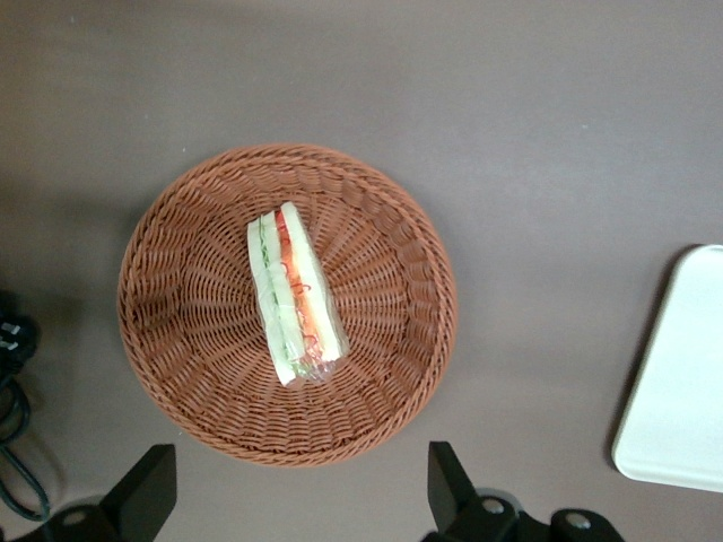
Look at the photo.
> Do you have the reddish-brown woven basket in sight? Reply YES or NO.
YES.
